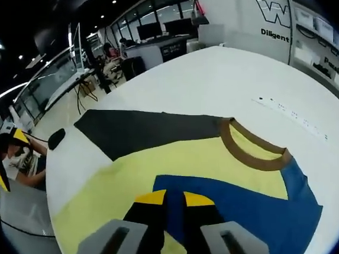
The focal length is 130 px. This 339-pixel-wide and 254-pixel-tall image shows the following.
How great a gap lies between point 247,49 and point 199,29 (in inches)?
58.64

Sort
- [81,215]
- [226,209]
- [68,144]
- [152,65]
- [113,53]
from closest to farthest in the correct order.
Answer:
[226,209] → [81,215] → [68,144] → [152,65] → [113,53]

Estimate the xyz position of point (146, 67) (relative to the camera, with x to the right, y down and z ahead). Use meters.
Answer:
(-0.430, -1.125, 2.139)

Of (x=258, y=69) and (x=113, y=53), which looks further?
(x=113, y=53)

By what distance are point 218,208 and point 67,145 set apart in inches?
16.48

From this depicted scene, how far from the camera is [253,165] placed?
0.15 m

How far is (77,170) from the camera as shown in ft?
0.69

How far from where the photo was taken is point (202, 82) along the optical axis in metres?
0.34

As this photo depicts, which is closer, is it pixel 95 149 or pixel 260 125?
pixel 260 125

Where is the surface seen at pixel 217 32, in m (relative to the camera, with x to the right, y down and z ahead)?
(0.769, -1.534, 1.471)

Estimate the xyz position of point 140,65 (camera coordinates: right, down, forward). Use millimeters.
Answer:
(-532, -1142, 2078)

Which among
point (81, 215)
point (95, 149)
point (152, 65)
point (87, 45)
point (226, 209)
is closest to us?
point (226, 209)

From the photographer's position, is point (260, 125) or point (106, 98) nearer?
point (260, 125)

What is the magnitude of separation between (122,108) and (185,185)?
0.888 feet

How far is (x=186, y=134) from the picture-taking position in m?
0.22

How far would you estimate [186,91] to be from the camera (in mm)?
324

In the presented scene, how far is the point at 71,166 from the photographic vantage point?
224mm

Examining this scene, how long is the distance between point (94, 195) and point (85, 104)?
287.2 cm

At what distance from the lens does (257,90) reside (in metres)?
0.27

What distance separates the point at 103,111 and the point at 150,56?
1911 millimetres

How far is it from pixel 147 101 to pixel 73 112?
3037 millimetres

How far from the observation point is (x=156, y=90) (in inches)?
14.41

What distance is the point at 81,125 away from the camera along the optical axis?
0.34 meters
